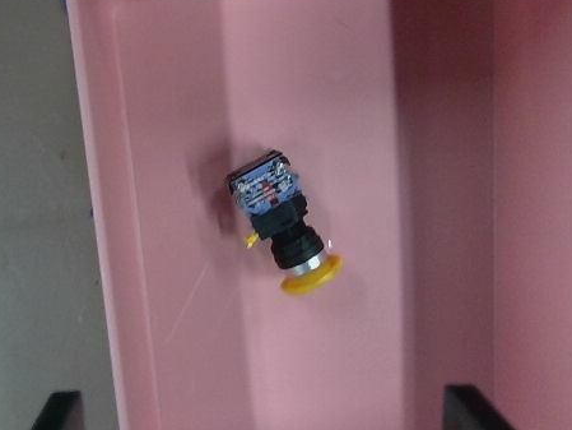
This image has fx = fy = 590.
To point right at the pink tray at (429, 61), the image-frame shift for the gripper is up.
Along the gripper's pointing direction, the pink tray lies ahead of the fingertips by 19.7 centimetres.
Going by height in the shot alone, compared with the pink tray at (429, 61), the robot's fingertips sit lower.
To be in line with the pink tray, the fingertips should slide 11.1 centimetres right.
